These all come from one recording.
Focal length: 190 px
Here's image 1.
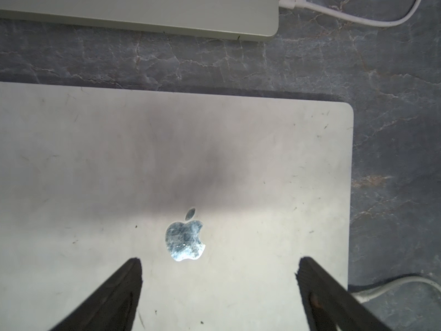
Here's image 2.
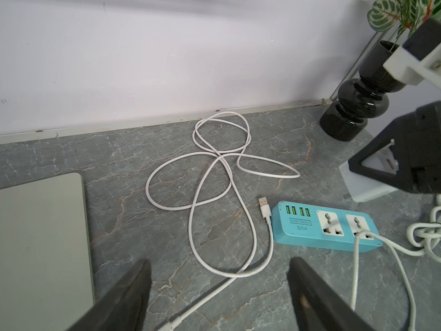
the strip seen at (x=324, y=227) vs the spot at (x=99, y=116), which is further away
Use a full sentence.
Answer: Out of the strip seen at (x=324, y=227) and the spot at (x=99, y=116), the one further from the camera is the spot at (x=99, y=116).
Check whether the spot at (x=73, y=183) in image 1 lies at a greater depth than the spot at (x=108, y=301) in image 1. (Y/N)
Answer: Y.
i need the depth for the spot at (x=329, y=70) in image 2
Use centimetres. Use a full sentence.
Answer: The spot at (x=329, y=70) in image 2 sits 53 cm from the camera.
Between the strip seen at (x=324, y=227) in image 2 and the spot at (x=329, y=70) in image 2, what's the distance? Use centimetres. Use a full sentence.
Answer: The estimated distance from the spot at (x=329, y=70) in image 2 to the strip seen at (x=324, y=227) in image 2 is 45 cm.
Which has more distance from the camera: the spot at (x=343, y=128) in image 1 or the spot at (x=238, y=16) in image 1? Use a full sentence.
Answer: Of the spot at (x=238, y=16) in image 1 and the spot at (x=343, y=128) in image 1, the more remote from the camera is the spot at (x=343, y=128) in image 1.
